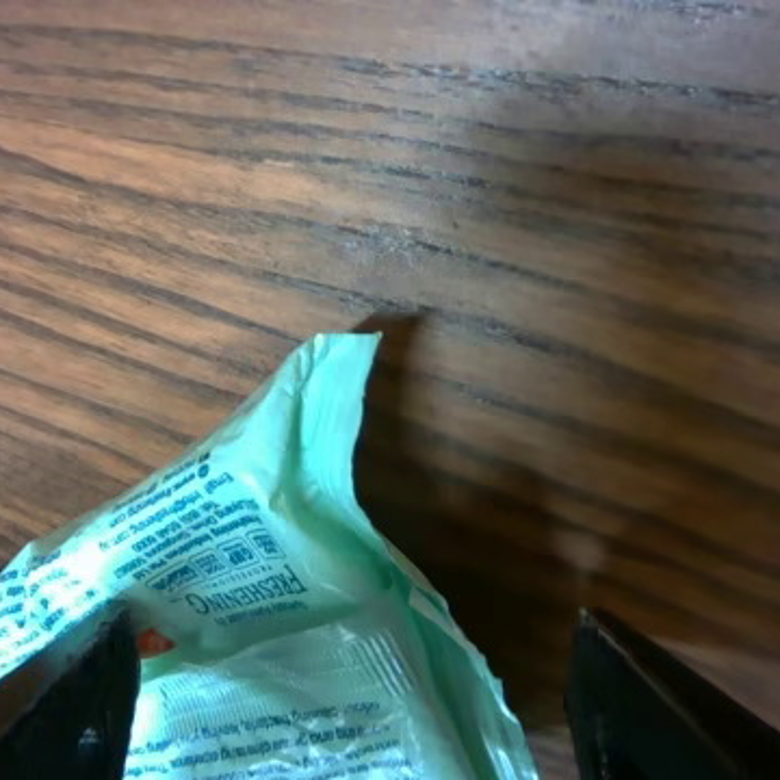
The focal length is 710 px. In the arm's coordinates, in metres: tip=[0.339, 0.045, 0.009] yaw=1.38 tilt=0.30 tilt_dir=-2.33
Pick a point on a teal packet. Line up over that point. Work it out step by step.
Teal packet: pixel (319, 679)
Spot straight below the gripper: (348, 641)
Error right in the picture ≈ -0.004 m
Error up in the picture ≈ -0.006 m
Picture right, in the arm's axes = (cos(yaw), sin(yaw)) = (cos(1.38), sin(1.38)) = (0.190, 0.982)
Picture up, in the arm's axes = (-sin(yaw), cos(yaw)) = (-0.982, 0.190)
Move = error right × picture right + error up × picture up = -0.004 × (0.190, 0.982) + (-0.006) × (-0.982, 0.190) = (0.005, -0.005) m
Target = tip + move = (0.339, 0.045) + (0.005, -0.005) = (0.344, 0.040) m
Length of the move = √(0.005² + (-0.005)²) = 0.007 m
Lined up already (within 0.02 m)? 0.007 < 0.02, so yes
